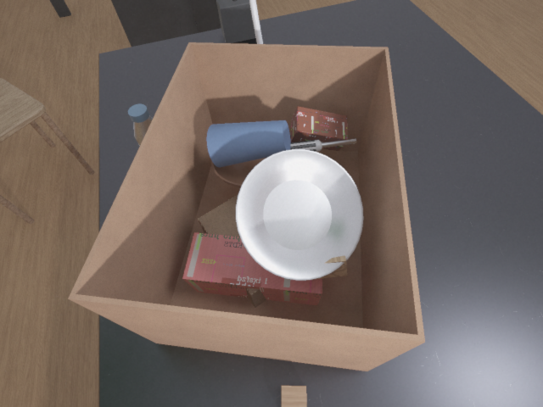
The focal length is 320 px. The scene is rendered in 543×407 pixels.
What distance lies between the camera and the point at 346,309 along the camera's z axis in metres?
0.472

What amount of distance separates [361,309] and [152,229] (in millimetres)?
319

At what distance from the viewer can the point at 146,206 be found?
1.288 ft

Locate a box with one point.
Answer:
[318, 126]

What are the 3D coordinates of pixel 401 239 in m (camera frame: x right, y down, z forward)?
(0.127, 0.035, 0.310)

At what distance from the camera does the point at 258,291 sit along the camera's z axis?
0.434m

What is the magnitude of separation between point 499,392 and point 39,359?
1.536m

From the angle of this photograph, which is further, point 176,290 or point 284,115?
point 284,115

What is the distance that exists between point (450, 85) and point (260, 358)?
72.1 centimetres

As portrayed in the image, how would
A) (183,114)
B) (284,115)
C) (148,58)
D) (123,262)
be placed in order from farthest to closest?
(148,58) → (284,115) → (183,114) → (123,262)

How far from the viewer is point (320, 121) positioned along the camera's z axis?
50.0cm

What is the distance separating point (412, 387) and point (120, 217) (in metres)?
0.422

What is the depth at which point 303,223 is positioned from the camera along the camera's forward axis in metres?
0.397

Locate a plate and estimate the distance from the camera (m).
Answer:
(299, 214), 0.397 m

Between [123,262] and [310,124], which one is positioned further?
[310,124]

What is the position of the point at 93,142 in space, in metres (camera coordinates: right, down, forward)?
(-1.075, -0.372, 1.921)

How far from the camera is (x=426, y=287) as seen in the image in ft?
1.601

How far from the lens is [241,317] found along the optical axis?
0.862 ft

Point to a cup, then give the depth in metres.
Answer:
(246, 141), 0.446 metres

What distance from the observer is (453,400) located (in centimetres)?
40.7
